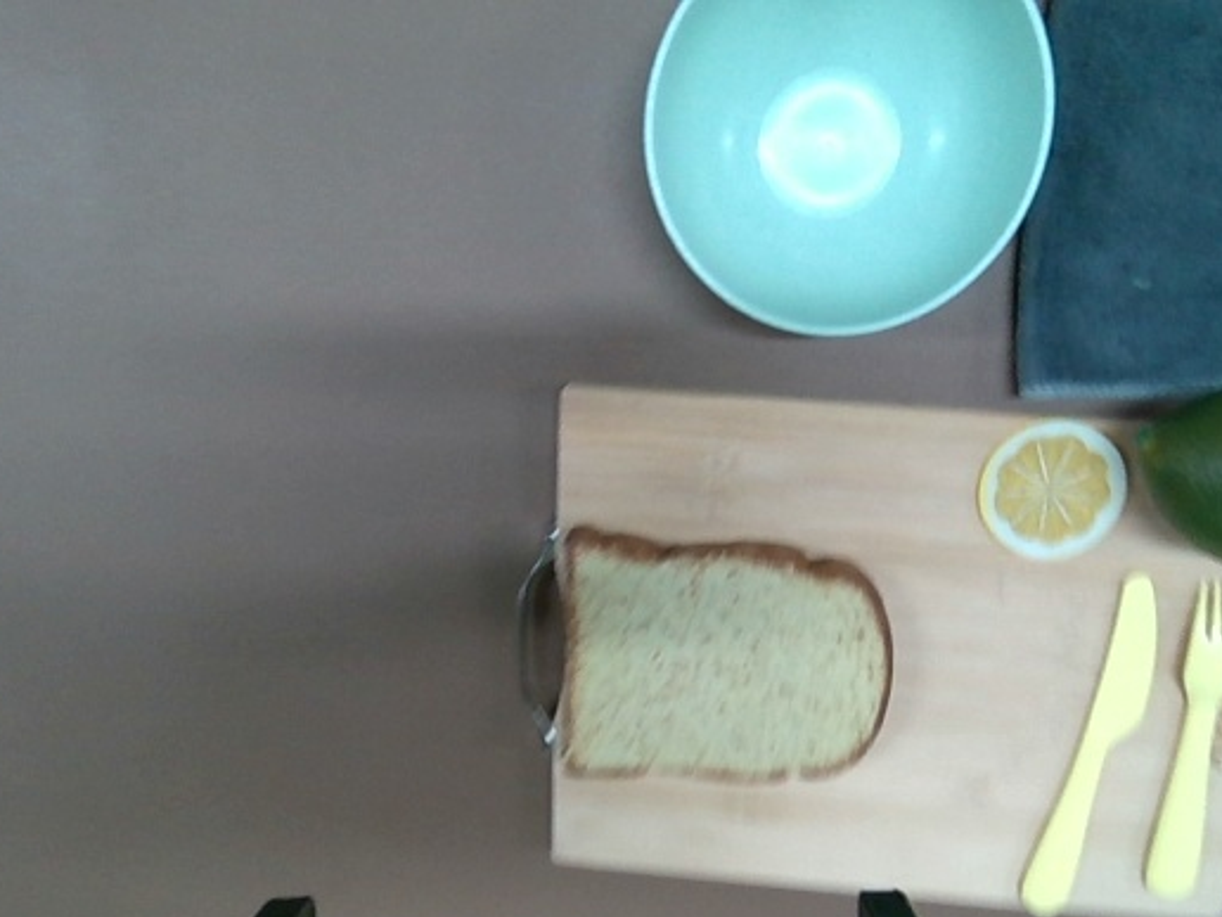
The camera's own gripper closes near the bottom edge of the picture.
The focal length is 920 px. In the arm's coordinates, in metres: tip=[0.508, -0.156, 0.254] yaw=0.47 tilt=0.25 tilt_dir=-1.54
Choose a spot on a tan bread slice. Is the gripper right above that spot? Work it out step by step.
Tan bread slice: pixel (732, 662)
Going straight down, the gripper lands at: (681, 518)
Gap right in the image ≈ 0.023 m
Gap up in the image ≈ -0.067 m
Image right, in the arm's axes = (cos(yaw), sin(yaw)) = (cos(0.47), sin(0.47)) = (0.892, 0.453)
Image up, in the arm's axes = (-sin(yaw), cos(yaw)) = (-0.453, 0.892)
Move = gap right × image right + gap up × image up = 0.023 × (0.892, 0.453) + (-0.067) × (-0.453, 0.892) = (0.051, -0.049) m
Target = tip + move = (0.508, -0.156) + (0.051, -0.049) = (0.559, -0.205) m
Distance to move = √(0.051² + (-0.049)²) = 0.071 m
Lined up (within 0.02 m)? 0.071 ≥ 0.02, so no
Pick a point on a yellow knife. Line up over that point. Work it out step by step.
Yellow knife: pixel (1123, 693)
Going straight down, the gripper lands at: (681, 518)
Gap right in the image ≈ 0.197 m
Gap up in the image ≈ -0.076 m
Image right, in the arm's axes = (cos(yaw), sin(yaw)) = (cos(0.47), sin(0.47)) = (0.892, 0.453)
Image up, in the arm's axes = (-sin(yaw), cos(yaw)) = (-0.453, 0.892)
Move = gap right × image right + gap up × image up = 0.197 × (0.892, 0.453) + (-0.076) × (-0.453, 0.892) = (0.210, 0.021) m
Target = tip + move = (0.508, -0.156) + (0.210, 0.021) = (0.718, -0.135) m
Distance to move = √(0.210² + 0.021²) = 0.211 m
Lined up to begin with (within 0.02 m)? 0.211 ≥ 0.02, so no
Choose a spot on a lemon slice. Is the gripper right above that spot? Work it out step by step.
Lemon slice: pixel (1055, 484)
Going straight down, the gripper lands at: (681, 518)
Gap right in the image ≈ 0.154 m
Gap up in the image ≈ 0.018 m
Image right, in the arm's axes = (cos(yaw), sin(yaw)) = (cos(0.47), sin(0.47)) = (0.892, 0.453)
Image up, in the arm's axes = (-sin(yaw), cos(yaw)) = (-0.453, 0.892)
Move = gap right × image right + gap up × image up = 0.154 × (0.892, 0.453) + 0.018 × (-0.453, 0.892) = (0.129, 0.086) m
Target = tip + move = (0.508, -0.156) + (0.129, 0.086) = (0.637, -0.070) m
Distance to move = √(0.129² + 0.086²) = 0.155 m
Lined up (within 0.02 m)? 0.155 ≥ 0.02, so no
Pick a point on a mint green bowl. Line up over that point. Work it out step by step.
Mint green bowl: pixel (849, 148)
Going straight down, the gripper lands at: (681, 518)
Gap right in the image ≈ 0.063 m
Gap up in the image ≈ 0.146 m
Image right, in the arm's axes = (cos(yaw), sin(yaw)) = (cos(0.47), sin(0.47)) = (0.892, 0.453)
Image up, in the arm's axes = (-sin(yaw), cos(yaw)) = (-0.453, 0.892)
Move = gap right × image right + gap up × image up = 0.063 × (0.892, 0.453) + 0.146 × (-0.453, 0.892) = (-0.010, 0.159) m
Target = tip + move = (0.508, -0.156) + (-0.010, 0.159) = (0.498, 0.003) m
Distance to move = √((-0.010)² + 0.159²) = 0.159 m
Lined up to begin with (within 0.02 m)? 0.159 ≥ 0.02, so no
